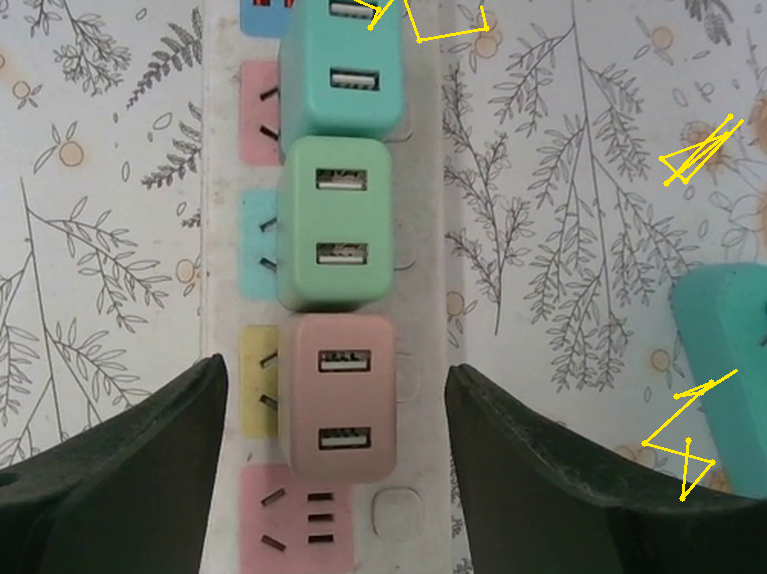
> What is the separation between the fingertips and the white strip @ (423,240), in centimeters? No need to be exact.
6
